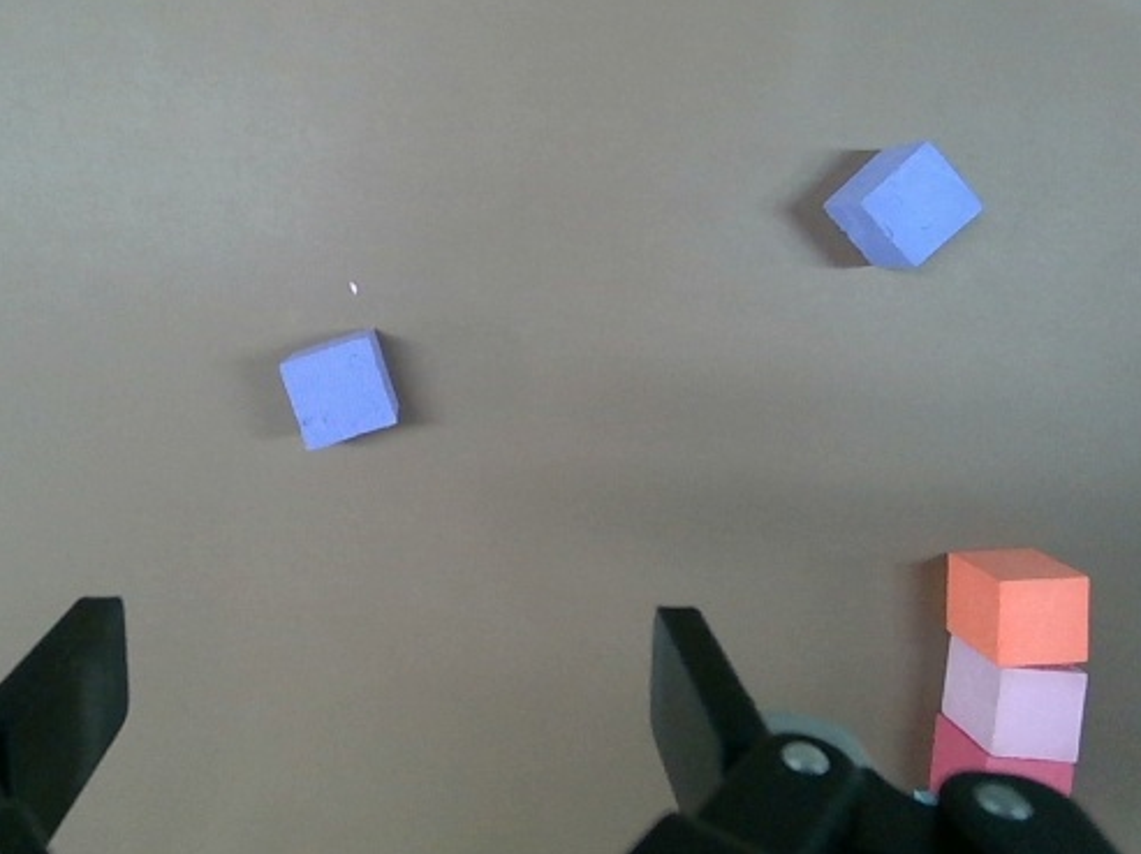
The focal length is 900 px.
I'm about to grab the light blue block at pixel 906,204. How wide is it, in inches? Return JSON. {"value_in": 3.1}
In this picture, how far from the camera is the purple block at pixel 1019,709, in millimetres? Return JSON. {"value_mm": 603}
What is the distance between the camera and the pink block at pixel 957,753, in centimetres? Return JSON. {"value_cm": 64.3}
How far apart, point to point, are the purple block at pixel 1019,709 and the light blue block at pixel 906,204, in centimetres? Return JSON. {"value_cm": 35.2}
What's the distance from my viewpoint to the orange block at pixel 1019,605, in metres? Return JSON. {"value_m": 0.598}
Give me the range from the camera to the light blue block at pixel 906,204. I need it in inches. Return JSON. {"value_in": 22.7}
